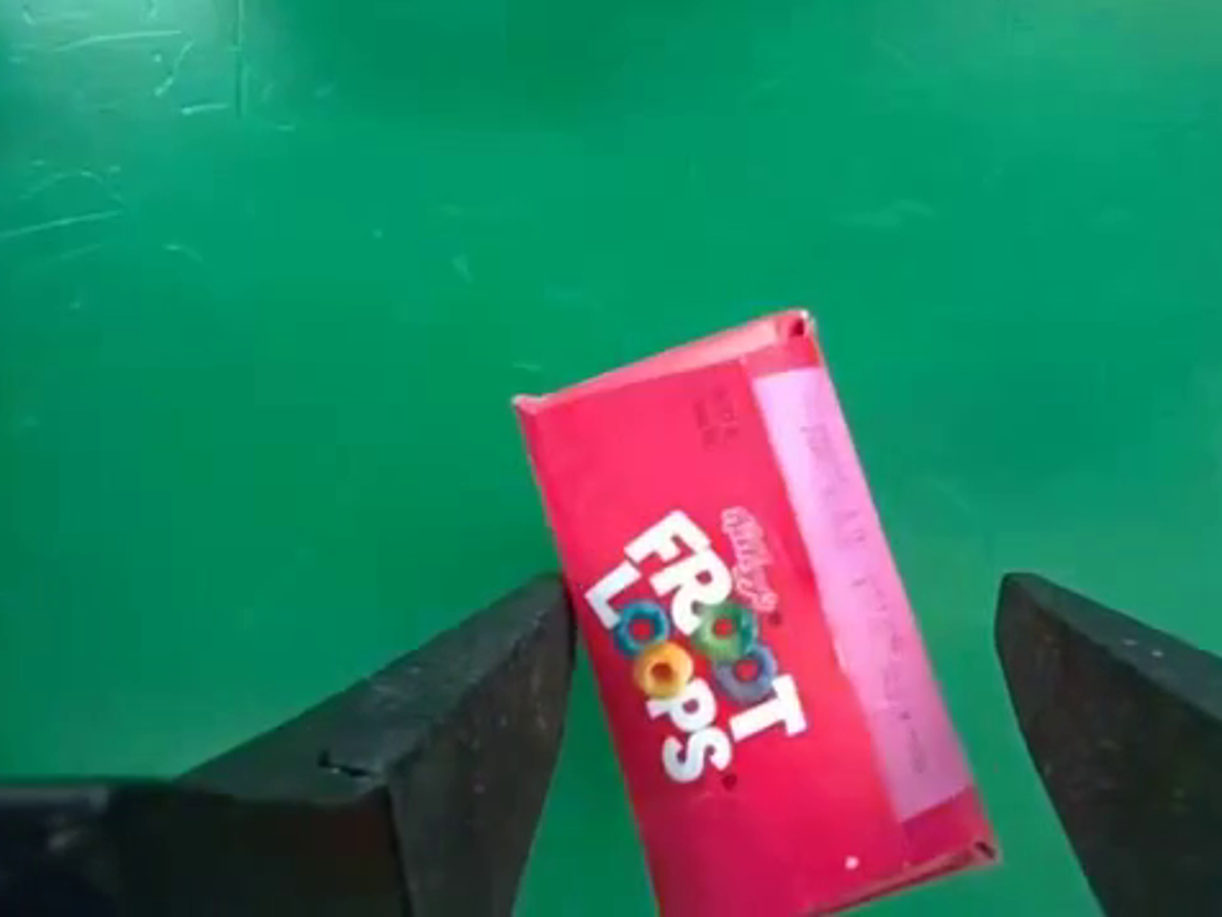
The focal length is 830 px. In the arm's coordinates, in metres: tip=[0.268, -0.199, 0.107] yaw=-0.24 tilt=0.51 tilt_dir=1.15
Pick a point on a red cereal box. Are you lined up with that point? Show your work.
Red cereal box: pixel (745, 663)
Spot straight below the gripper: (790, 607)
Gap right in the image ≈ -0.007 m
Gap up in the image ≈ -0.007 m
Image right, in the arm's axes = (cos(yaw), sin(yaw)) = (cos(-0.24), sin(-0.24)) = (0.971, -0.238)
Image up, in the arm's axes = (-sin(yaw), cos(yaw)) = (0.238, 0.971)
Move = gap right × image right + gap up × image up = -0.007 × (0.971, -0.238) + (-0.007) × (0.238, 0.971) = (-0.008, -0.005) m
Target = tip + move = (0.268, -0.199) + (-0.008, -0.005) = (0.260, -0.204) m
Distance to move = √((-0.008)² + (-0.005)²) = 0.009 m
Lined up (within 0.02 m)? 0.009 < 0.02, so yes
